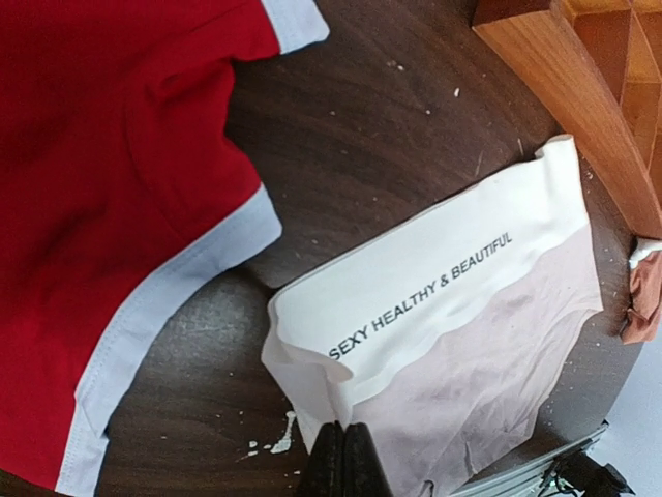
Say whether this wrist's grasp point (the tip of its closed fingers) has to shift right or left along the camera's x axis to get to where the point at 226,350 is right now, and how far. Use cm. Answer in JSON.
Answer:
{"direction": "left", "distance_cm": 5.1}

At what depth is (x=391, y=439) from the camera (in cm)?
19.2

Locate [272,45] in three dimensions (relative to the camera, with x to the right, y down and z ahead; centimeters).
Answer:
(-2.4, -7.3, 10.3)

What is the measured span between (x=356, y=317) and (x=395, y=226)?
0.045 meters

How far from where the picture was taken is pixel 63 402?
10.6 cm

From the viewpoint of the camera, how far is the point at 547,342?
0.259 metres

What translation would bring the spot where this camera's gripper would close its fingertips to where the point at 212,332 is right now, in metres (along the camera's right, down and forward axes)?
(-0.054, -0.021, 0.042)

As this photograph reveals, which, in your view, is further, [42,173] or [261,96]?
[261,96]

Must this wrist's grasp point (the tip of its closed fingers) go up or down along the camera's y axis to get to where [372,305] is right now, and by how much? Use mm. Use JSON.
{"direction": "up", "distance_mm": 31}

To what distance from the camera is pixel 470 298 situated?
187 mm

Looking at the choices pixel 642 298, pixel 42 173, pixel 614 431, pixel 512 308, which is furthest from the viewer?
pixel 614 431

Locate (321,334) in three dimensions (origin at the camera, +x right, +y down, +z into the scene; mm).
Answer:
(-9, 34, 151)

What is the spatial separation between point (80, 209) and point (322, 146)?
92mm

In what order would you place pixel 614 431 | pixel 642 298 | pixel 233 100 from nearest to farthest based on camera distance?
pixel 233 100
pixel 642 298
pixel 614 431

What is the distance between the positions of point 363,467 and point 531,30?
0.181 m

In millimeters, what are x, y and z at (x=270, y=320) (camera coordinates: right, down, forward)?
(-30, 26, 145)

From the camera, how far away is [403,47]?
13.3 cm

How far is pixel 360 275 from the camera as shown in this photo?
0.506 ft

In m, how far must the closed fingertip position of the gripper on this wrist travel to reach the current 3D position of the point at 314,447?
0.019

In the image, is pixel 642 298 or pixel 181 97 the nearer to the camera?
pixel 181 97

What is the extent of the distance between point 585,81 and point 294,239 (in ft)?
0.551

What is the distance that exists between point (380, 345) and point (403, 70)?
128mm

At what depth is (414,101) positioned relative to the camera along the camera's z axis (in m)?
0.143

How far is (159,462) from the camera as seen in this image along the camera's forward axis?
145 millimetres

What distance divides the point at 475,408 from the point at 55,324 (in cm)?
25.4

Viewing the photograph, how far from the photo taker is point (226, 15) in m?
0.092

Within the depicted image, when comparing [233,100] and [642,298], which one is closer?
[233,100]
